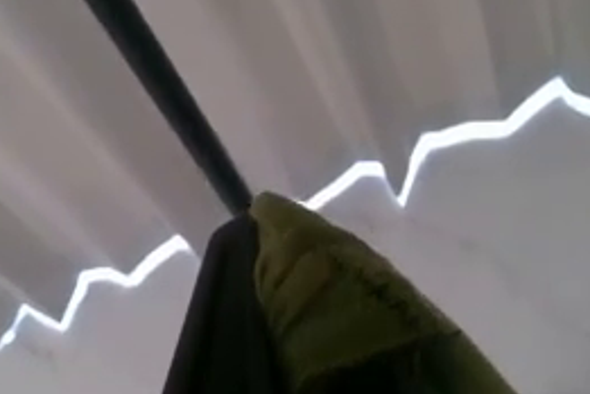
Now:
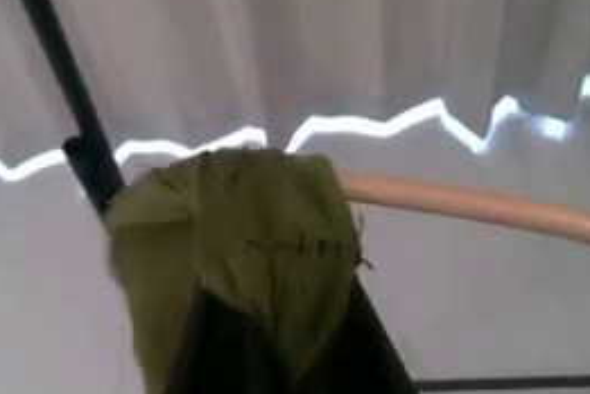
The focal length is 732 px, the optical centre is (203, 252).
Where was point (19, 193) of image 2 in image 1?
[140, 296]
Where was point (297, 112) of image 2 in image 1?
[408, 133]
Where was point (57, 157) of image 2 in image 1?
[170, 249]
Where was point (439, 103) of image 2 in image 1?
[559, 82]
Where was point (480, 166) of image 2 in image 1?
out of view
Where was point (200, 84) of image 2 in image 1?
[300, 134]
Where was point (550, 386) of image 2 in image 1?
out of view
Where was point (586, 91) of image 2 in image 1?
out of view
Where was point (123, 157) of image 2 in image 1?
hidden
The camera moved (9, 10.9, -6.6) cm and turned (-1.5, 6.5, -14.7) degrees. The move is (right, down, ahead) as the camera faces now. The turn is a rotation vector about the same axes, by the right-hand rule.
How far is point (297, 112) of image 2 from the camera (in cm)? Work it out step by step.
Same point in image 1: (408, 133)
Lens distortion: small
Corrected for the turn = (408, 133) rotated by (1.5, -6.5, 14.7) degrees = (347, 161)
Shift in x = 347 - 297 = 50 px
Pixels from centre = 347 - 203 = 144 px
Depth = (focal length * move right - pixels from centre * move ahead) / shift = (732 * 9 - 144 * (-6.6)) / 50 = (6588 - (-950.4)) / 50 = 7538.4 / 50 = 150.8 cm
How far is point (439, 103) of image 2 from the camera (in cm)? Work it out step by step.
Same point in image 1: (559, 82)
Lens distortion: small
Corrected for the turn = (559, 82) rotated by (1.5, -6.5, 14.7) degrees = (495, 152)
Shift in x = 495 - 439 = 56 px
Pixels from centre = 495 - 203 = 292 px
Depth = (focal length * move right - pixels from centre * move ahead) / shift = (732 * 9 - 292 * (-6.6)) / 56 = (6588 - (-1927.2)) / 56 = 8515.2 / 56 = 152.1 cm
